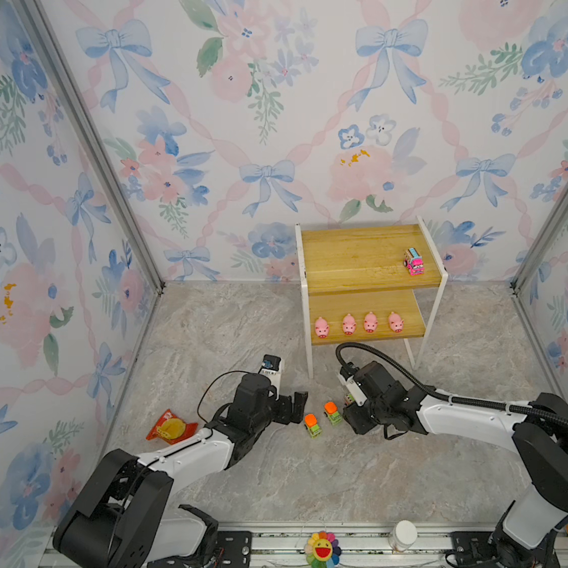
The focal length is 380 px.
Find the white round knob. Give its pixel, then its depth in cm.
(404, 534), 70.8 cm
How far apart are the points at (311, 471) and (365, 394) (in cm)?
25.6
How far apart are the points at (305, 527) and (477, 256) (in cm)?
91.6
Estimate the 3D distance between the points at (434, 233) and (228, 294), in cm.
66.0
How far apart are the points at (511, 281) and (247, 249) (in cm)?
86.8
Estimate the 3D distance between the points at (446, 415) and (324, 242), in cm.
45.3
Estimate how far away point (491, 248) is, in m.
1.150
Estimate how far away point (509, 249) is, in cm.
115.8
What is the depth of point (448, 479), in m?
0.848
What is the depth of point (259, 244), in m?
1.146
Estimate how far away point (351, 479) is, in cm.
84.8
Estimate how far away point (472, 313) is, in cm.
114.9
